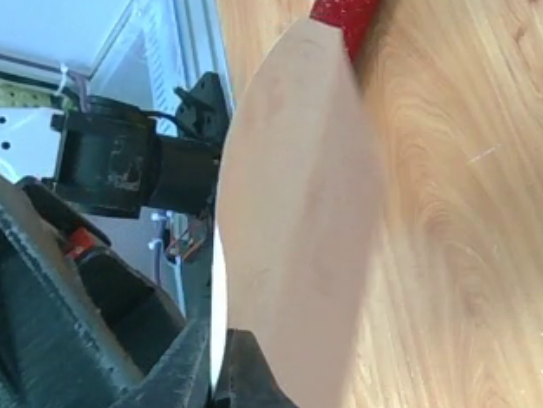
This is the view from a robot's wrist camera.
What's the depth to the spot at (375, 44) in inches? The camera is 20.1 inches from the spot at (375, 44).
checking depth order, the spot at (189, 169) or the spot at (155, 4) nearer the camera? Looks like the spot at (189, 169).
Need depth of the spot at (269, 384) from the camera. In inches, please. 4.2 inches.
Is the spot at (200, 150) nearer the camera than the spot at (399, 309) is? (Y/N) N
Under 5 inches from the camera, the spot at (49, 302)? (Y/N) N
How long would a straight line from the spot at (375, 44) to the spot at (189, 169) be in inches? 7.3 inches
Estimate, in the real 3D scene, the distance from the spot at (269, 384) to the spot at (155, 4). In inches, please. Estimated: 30.1 inches.
